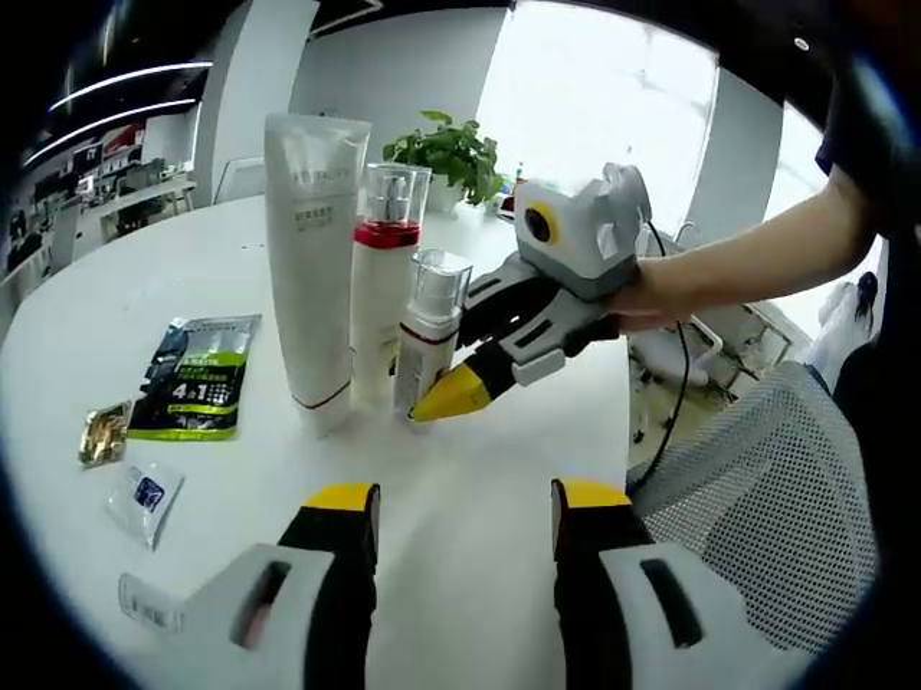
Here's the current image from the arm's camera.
With axes x right, y up, z backward, give the vector in centimetres that goes from the camera to the potted plant.
Answer:
-4.2, 54.8, -76.3
What is the position of the small pump bottle expressed in the camera frame? Axes: x right, y up, z backward. Answer in centimetres.
Answer:
-2.0, 0.7, -15.9
Tell me the x, y and z of the tube as seen from the camera, in centimetres, with x right, y up, z backward.
Answer:
-7.1, 3.6, -12.6
